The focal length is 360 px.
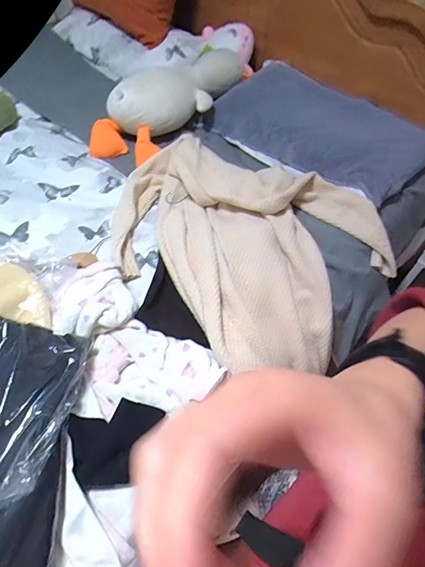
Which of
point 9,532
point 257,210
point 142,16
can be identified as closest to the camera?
point 9,532

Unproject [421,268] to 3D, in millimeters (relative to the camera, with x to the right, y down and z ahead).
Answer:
(788, -55, 1364)

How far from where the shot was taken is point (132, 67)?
1.515 metres

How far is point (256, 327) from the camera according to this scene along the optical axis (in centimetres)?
78.0

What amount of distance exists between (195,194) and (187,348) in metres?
0.459

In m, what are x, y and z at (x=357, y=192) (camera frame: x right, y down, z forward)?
(0.420, -0.263, 1.045)

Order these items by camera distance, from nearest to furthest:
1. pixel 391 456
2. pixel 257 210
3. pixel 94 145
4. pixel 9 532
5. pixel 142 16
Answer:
1. pixel 391 456
2. pixel 9 532
3. pixel 257 210
4. pixel 94 145
5. pixel 142 16

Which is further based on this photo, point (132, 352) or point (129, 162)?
point (129, 162)

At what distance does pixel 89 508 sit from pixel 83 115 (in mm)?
1253

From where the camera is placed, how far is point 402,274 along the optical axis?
1485mm

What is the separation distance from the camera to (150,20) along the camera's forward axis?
1.477 m

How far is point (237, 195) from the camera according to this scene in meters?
1.007

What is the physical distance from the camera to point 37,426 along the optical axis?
57.6 cm

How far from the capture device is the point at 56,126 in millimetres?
1320

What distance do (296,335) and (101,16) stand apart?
1690 millimetres

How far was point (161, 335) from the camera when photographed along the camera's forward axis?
0.797 meters

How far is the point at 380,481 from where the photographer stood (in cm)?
12.2

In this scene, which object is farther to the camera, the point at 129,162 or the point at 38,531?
the point at 129,162

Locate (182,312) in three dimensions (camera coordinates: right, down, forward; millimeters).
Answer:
(-69, 67, 831)

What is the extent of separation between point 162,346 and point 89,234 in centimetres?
44.4

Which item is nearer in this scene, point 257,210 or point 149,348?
point 149,348

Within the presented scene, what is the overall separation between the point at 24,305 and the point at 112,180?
57.4cm

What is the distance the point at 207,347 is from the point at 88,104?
1104 mm
